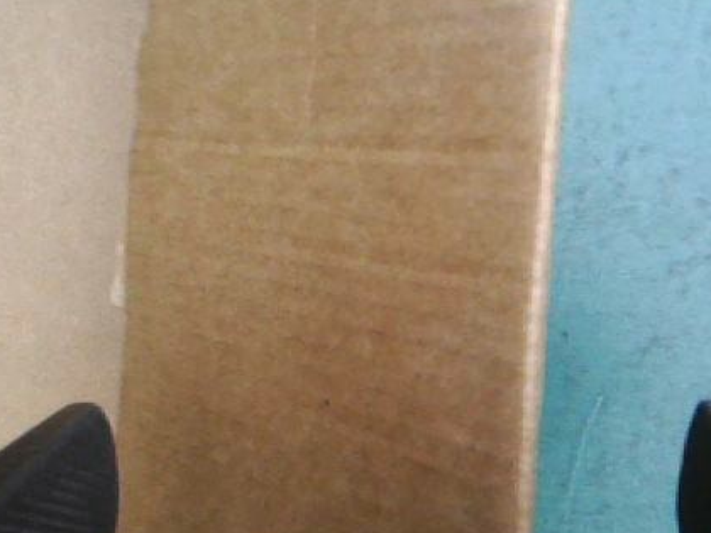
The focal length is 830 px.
Query: what is distance of the surface at 574,205 to the camera
In m, please. Answer in JSON.
Result: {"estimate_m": 0.214}
Query: Please tell me the depth of the surface at 595,518 as seen from the camera. In m, please. Answer in JSON.
Result: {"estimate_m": 0.216}
Query: What distance is the surface at 633,427 from the camera at in m? Answer in JSON.
Result: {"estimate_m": 0.214}
Query: 0.2 m: is the surface at 41,478 farther than that from the camera? Answer in JSON.
Result: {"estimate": false}
Query: Taking 0.46 m as the threshold, is the surface at 80,141 beyond it from the camera? Answer in JSON.
Result: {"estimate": false}
Query: i need the depth for the surface at 549,368
In m, please. Answer in JSON.
Result: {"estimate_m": 0.216}
Query: Give me the depth of the surface at 593,403. In m, please. Answer in JSON.
Result: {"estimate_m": 0.215}
